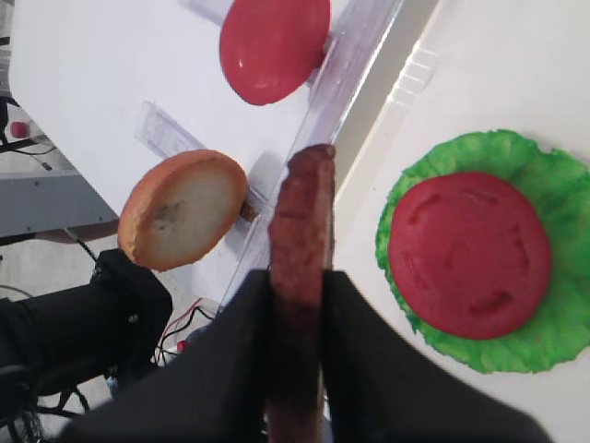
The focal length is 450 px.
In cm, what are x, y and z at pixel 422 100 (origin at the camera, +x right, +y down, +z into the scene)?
(7.3, -6.3, 26.4)

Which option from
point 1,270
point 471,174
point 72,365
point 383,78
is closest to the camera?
point 471,174

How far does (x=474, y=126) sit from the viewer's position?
0.249 metres

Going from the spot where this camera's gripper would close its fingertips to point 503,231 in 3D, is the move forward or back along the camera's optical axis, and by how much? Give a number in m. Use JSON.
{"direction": "forward", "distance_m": 0.090}

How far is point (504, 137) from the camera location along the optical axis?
217 millimetres

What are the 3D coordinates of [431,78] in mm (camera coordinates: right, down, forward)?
(77, -74, 260)

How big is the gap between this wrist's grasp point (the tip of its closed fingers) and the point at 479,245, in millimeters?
132

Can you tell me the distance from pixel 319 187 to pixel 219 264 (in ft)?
0.960

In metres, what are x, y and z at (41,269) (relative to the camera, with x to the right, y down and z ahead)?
(-1.661, 0.398, 2.939)

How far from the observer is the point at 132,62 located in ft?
1.388

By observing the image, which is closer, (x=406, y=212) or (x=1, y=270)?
(x=406, y=212)

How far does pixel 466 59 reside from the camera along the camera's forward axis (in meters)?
0.247

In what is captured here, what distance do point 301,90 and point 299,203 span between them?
0.223 meters

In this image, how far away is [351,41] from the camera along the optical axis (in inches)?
11.18

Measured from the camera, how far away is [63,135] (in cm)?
51.5

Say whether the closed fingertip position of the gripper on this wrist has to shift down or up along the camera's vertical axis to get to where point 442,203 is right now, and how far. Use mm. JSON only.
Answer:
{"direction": "up", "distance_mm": 27}

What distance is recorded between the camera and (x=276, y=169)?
0.338 meters

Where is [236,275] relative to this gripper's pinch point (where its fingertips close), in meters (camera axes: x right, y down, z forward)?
(-0.049, 0.030, 0.242)

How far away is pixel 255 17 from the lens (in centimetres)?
24.3

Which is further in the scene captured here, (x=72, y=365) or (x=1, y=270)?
(x=1, y=270)

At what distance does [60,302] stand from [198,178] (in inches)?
9.07

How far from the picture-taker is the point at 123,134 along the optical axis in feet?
1.464

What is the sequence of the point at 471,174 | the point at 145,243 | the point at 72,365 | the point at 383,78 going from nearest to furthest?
the point at 471,174 < the point at 383,78 < the point at 145,243 < the point at 72,365

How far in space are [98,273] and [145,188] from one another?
0.246 m

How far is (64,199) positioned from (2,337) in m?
0.643

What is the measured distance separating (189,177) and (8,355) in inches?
9.06

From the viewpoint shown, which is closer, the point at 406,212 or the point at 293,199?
the point at 293,199
